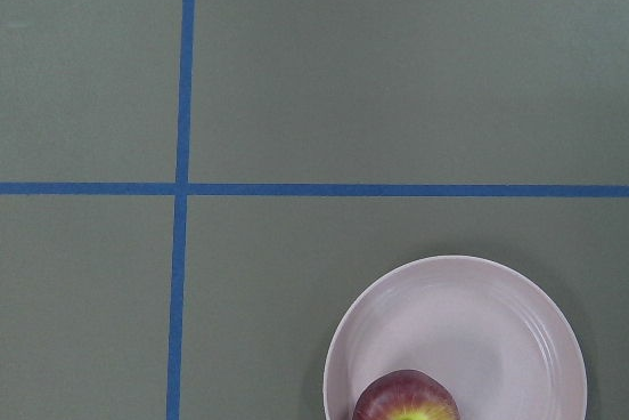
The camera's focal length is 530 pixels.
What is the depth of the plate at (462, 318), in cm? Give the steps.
True size ≈ 20.0 cm
Edge pixels: (324, 391), (586, 391)
Size in pixels = 586 - 324 = 262 px
Distance from the camera = focal length * true size / size in pixels = 530 * 20.0 / 262 = 40.5 cm
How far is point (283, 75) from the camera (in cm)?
45.0
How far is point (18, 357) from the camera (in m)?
0.42
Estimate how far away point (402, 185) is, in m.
0.44
